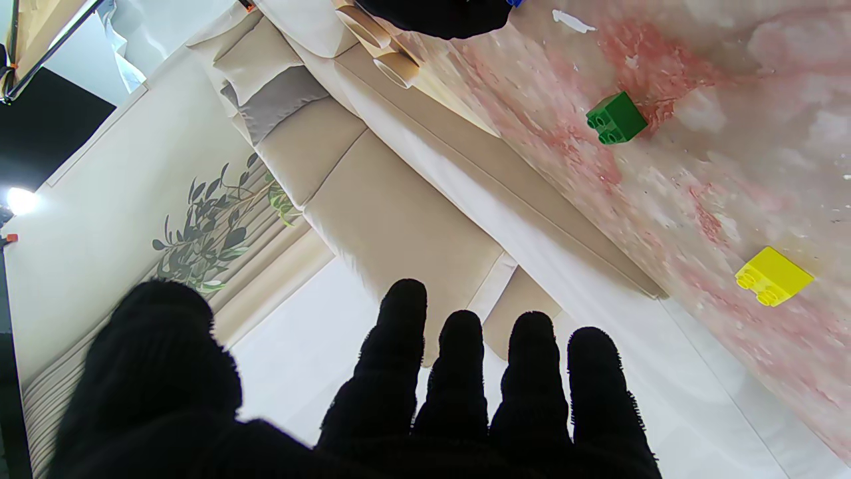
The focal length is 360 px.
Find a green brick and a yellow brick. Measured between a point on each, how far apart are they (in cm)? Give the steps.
Green brick: pixel (615, 118), depth ≈ 26.0 cm
Yellow brick: pixel (772, 275), depth ≈ 24.4 cm
Difference across the image ≈ 14.9 cm
Depth difference = 26.0 - 24.4 = 1.6 cm
Distance = √(difference across the image² + depth difference²) = √(14.9² + 1.6²) = 15.0 cm
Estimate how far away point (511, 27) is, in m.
0.32
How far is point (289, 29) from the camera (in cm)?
86.0
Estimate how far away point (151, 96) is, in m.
0.93
